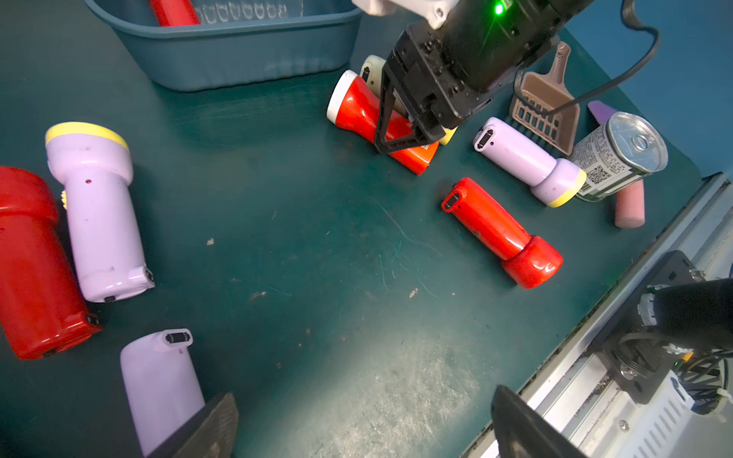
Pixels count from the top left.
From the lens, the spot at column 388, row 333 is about 8.9 inches away.
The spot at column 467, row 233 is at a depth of 10.7 inches.
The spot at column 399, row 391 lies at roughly 8.5 inches from the camera.
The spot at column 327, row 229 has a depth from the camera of 9.5 inches.
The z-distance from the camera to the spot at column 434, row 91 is 6.8 inches.
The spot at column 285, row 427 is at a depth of 7.6 inches.
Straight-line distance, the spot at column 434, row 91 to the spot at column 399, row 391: 8.6 inches.
